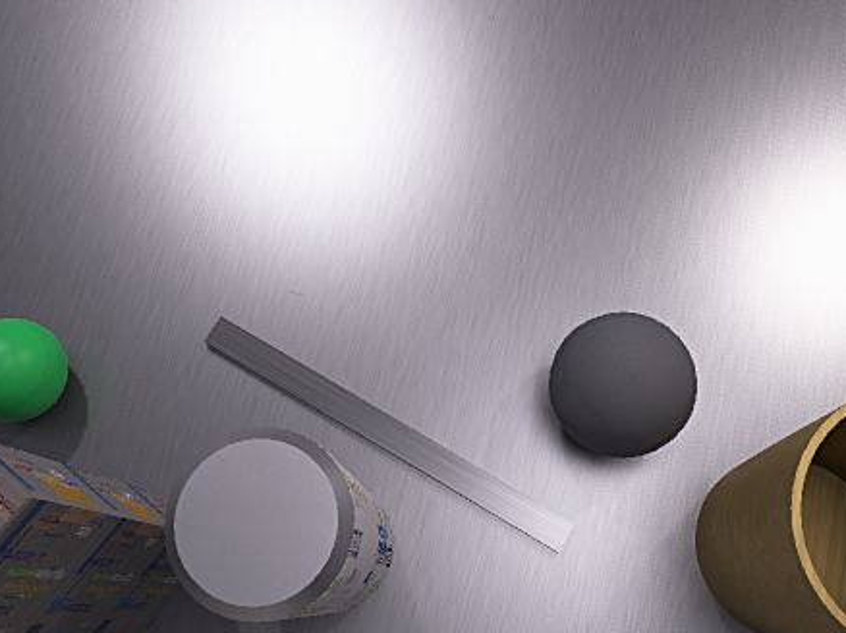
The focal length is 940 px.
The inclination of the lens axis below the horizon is 73 deg.
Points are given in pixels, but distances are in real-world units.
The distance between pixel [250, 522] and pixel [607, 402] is 145 mm.
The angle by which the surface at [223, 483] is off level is 0 deg.
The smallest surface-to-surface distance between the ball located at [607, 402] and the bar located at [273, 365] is 30 mm.
